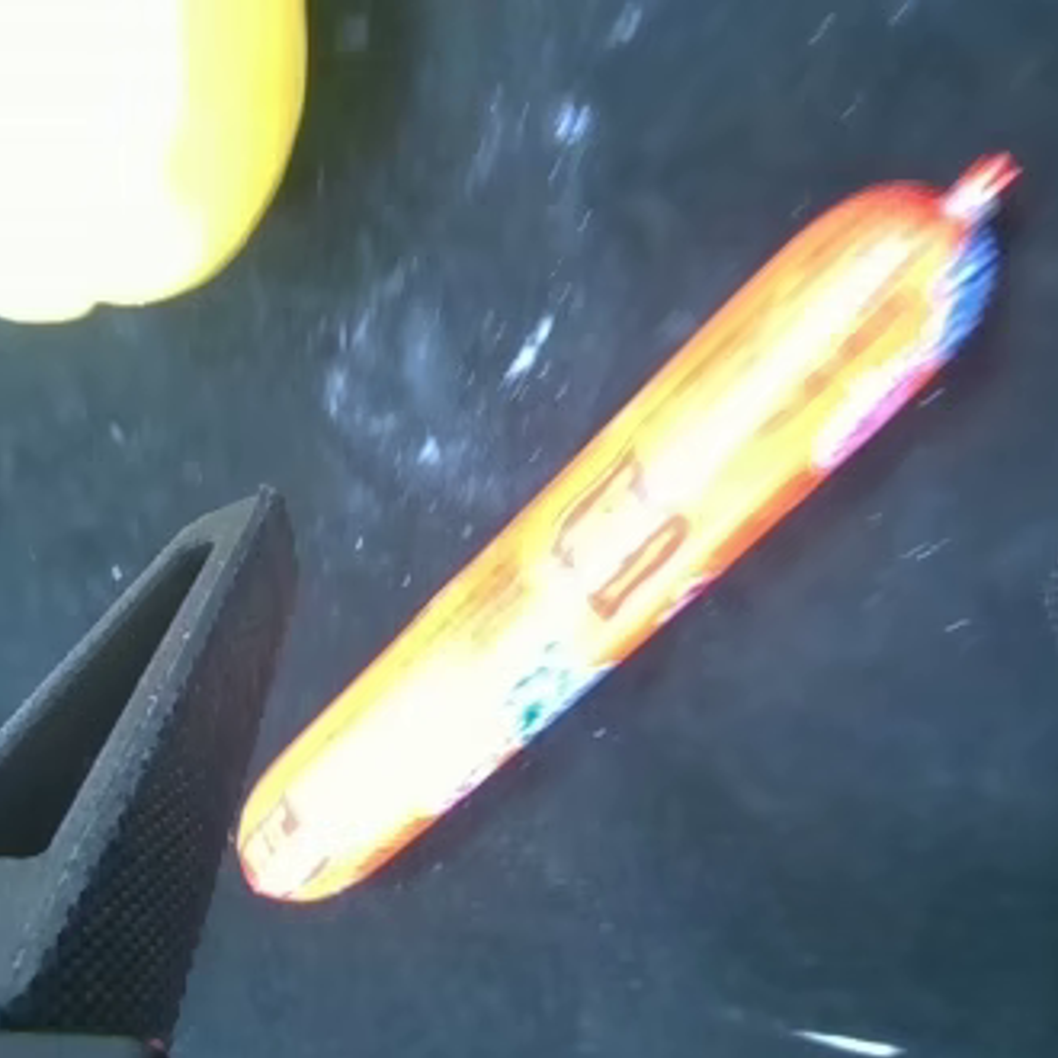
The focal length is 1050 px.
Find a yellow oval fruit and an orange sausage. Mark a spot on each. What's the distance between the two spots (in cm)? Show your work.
Yellow oval fruit: pixel (46, 139), depth ≈ 12.7 cm
Orange sausage: pixel (838, 331), depth ≈ 13.8 cm
Offset across the image ≈ 10.2 cm
Depth offset = 13.8 − 12.7 = 1.1 cm
Distance = √(offset across the image² + depth offset²) = √(10.2² + 1.1²) = 10.3 cm
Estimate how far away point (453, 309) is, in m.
0.174
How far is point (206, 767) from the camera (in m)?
0.097
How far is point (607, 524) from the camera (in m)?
0.153
